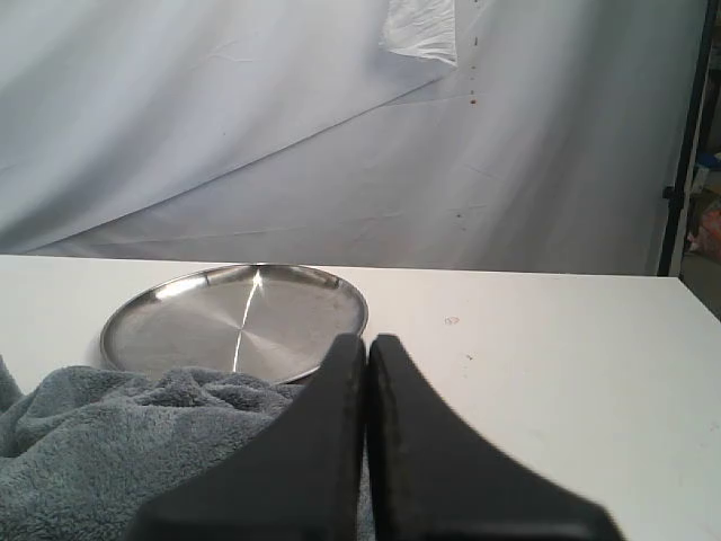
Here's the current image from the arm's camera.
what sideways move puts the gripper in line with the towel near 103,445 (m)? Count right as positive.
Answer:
-0.134
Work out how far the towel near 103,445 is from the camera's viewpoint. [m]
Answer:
0.294
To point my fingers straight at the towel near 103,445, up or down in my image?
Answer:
down
